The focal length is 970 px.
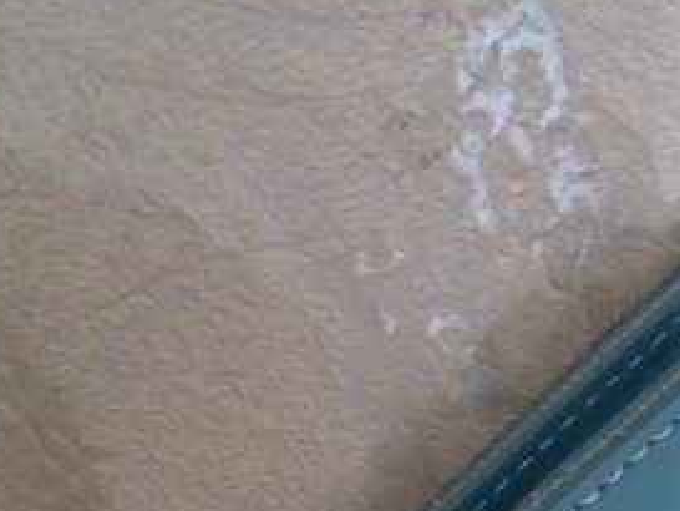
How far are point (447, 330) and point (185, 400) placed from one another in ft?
0.082

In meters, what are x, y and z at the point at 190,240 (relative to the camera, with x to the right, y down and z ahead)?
(-0.011, -0.001, 0.074)

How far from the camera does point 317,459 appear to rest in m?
0.086

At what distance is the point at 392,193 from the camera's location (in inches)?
3.18

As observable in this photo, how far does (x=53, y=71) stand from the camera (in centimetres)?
6.6

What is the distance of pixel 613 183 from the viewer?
9.2 cm

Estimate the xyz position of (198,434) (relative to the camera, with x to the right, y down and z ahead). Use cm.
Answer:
(-1.2, 1.5, 7.9)

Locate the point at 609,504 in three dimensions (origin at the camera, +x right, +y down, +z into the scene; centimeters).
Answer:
(2.5, 2.3, 8.8)

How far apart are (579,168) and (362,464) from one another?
33 mm

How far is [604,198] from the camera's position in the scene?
0.092 metres

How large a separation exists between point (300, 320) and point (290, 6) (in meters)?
0.025

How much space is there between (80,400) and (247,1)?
0.105 feet

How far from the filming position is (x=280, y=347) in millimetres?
80

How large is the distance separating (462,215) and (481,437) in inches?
0.92

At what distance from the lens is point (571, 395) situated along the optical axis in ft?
0.307

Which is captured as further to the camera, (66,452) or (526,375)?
(526,375)

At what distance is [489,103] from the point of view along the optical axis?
0.271 ft

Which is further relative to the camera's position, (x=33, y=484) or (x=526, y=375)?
(x=526, y=375)

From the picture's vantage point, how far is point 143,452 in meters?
0.077
